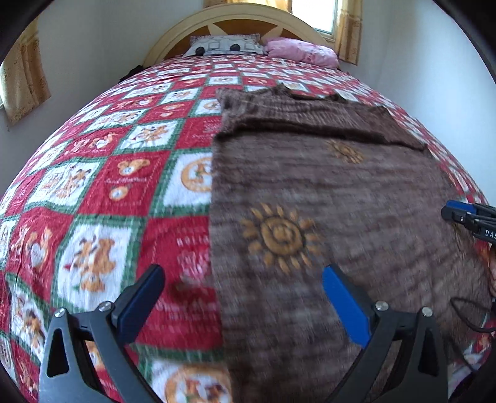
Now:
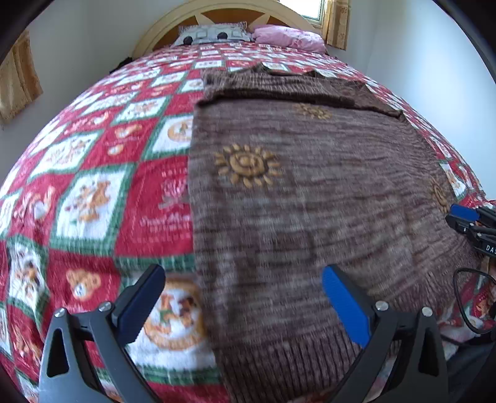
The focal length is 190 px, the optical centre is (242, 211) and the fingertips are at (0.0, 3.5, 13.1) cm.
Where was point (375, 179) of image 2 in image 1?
[409, 241]
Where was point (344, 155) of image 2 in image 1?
[381, 213]
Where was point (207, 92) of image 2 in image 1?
[227, 120]
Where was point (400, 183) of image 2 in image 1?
[428, 240]
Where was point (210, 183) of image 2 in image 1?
[239, 265]
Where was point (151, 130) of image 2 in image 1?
[161, 169]
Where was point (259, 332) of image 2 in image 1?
out of view
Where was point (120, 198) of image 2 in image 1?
[128, 268]
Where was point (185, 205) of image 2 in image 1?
[209, 289]
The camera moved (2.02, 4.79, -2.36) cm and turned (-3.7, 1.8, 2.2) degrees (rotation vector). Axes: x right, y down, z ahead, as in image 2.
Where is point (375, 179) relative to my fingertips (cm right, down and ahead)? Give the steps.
Same point in image 1: (409, 241)
Lens distortion: too large to triangulate
Depth by eye ~ 15.7 cm
Right of the camera ~ 13.6 cm
Down from the camera ~ -3.3 cm
Offset = (right, down, depth) - fingertips = (13.6, -3.3, 15.7) - (0.0, 3.5, 13.1) = (13.6, -6.8, 2.6) cm
Between the fingers? no
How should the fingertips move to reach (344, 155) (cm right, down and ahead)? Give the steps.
Same point in image 1: (381, 213)
Lens distortion: too large to triangulate
Depth by eye ~ 17.4 cm
Right of the camera ~ 10.9 cm
Down from the camera ~ -6.0 cm
Offset = (right, down, depth) - fingertips = (10.9, -6.0, 17.4) - (0.0, 3.5, 13.1) = (10.9, -9.5, 4.3) cm
Between the fingers? no
